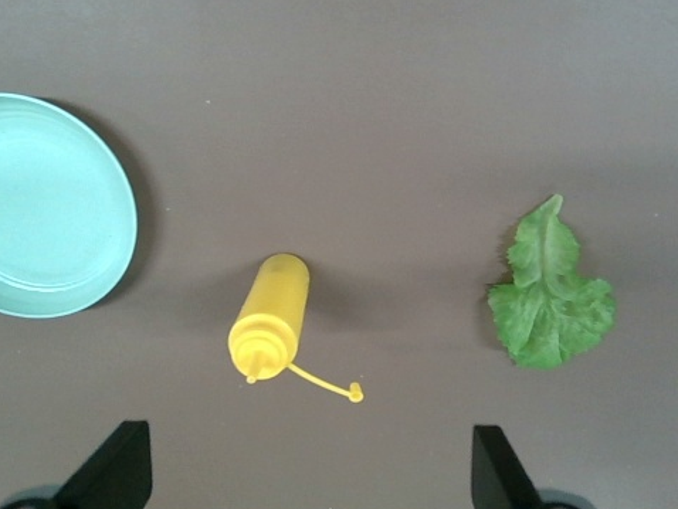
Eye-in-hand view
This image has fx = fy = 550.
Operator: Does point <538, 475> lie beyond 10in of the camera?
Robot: Yes
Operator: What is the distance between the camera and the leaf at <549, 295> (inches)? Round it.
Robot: I'd estimate 20in.
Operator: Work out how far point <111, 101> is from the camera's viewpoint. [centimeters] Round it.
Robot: Looks like 46cm.
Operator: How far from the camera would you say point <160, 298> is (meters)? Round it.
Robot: I'd say 0.52m.
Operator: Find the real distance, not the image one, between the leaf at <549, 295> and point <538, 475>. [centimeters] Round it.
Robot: About 22cm apart.
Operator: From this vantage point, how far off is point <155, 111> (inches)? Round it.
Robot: I'd say 18in.
